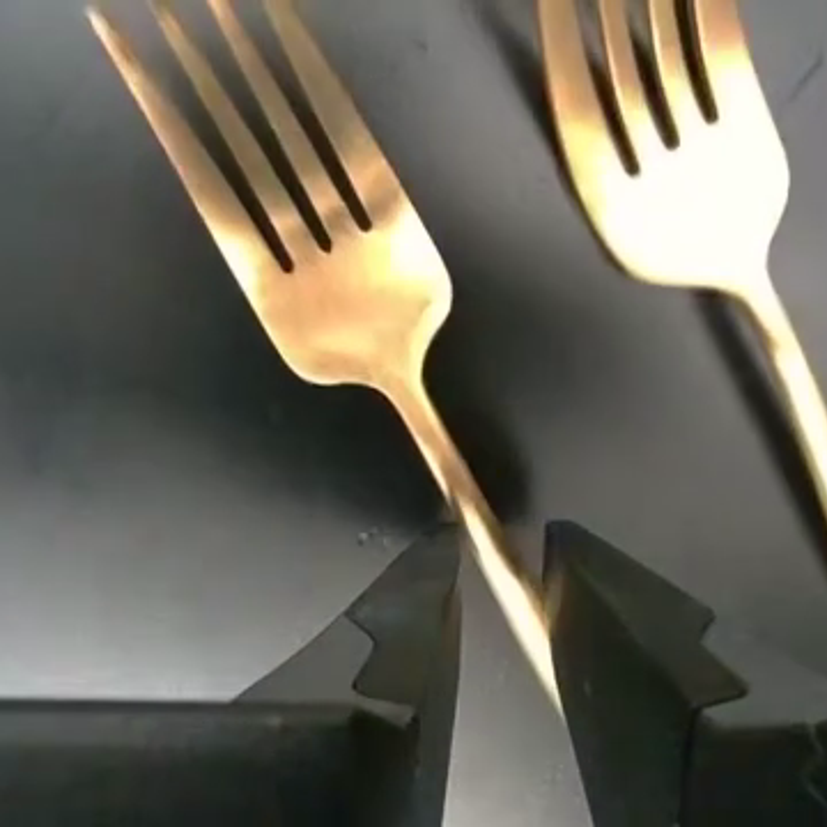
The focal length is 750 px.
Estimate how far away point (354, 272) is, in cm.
9.6
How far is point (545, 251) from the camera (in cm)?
10.4
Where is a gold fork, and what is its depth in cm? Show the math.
Location: (354, 297)
Edge pixels: (297, 374), (449, 288)
Size in pixels = sqrt((449 - 297)^2 + (374 - 288)^2) = 175 px
True size: about 2.3 cm
Depth = focal length * true size / size in pixels = 750 * 2.3 / 175 = 9.9 cm
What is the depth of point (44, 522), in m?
0.106
